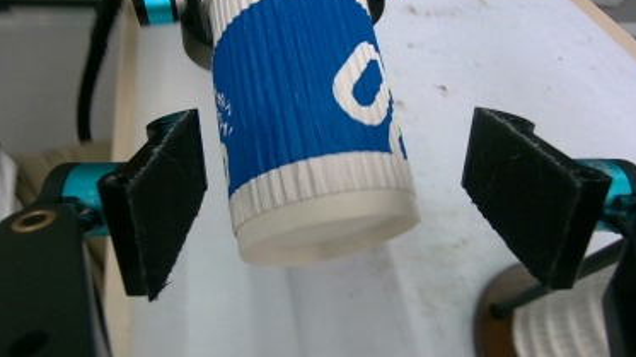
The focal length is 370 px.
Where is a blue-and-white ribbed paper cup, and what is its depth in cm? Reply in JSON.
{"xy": [319, 171], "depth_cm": 9.9}
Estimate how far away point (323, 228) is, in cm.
10.2
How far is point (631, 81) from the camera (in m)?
0.374
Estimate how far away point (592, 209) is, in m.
0.063
